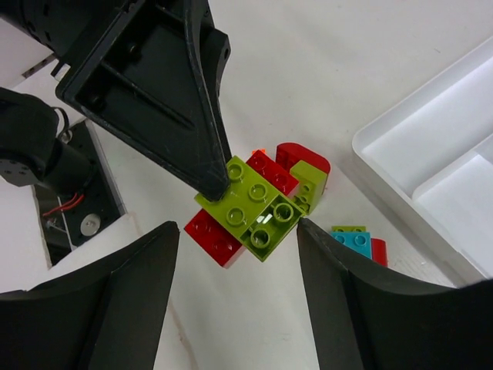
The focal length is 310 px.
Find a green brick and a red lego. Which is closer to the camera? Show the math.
Green brick: at (254, 211), depth ≈ 14.5 cm
Red lego: at (264, 166), depth ≈ 17.0 cm
Depths: 14.5 < 17.0
Answer: green brick
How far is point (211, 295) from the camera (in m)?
0.317
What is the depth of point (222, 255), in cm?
16.0
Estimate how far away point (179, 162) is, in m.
0.144
